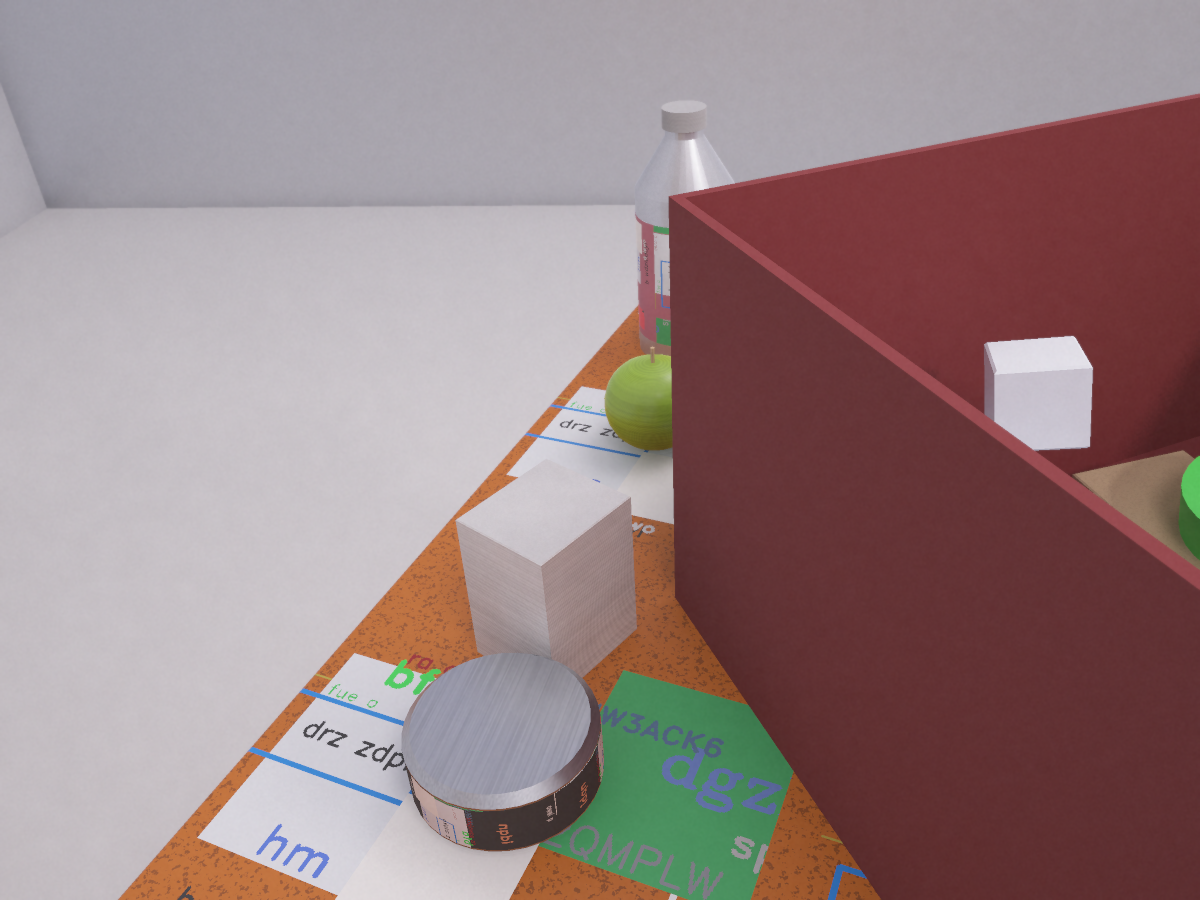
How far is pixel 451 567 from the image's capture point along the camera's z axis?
0.571 metres

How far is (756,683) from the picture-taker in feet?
1.509

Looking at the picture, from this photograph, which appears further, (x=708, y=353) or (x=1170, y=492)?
(x=1170, y=492)

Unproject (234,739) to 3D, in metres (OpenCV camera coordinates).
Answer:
(-0.553, 0.438, 1.543)

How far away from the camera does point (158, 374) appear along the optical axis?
8.282 feet

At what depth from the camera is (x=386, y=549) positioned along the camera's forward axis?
1903 mm

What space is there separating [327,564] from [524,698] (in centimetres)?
151.4

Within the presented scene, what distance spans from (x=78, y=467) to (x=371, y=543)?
2.481 ft

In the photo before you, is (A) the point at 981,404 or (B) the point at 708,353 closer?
(B) the point at 708,353

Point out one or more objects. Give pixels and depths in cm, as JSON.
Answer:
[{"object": "cube", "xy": [1040, 391], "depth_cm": 43.7}]

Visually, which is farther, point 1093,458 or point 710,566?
point 1093,458

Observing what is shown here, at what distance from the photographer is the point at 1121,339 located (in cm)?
55.9

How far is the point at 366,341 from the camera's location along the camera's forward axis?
2612 millimetres

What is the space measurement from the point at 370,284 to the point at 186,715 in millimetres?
1587

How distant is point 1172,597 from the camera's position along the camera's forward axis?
21.8 cm

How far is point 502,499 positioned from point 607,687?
104 millimetres

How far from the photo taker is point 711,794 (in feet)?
1.432

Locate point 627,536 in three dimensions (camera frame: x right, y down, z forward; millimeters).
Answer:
(13, 41, 484)
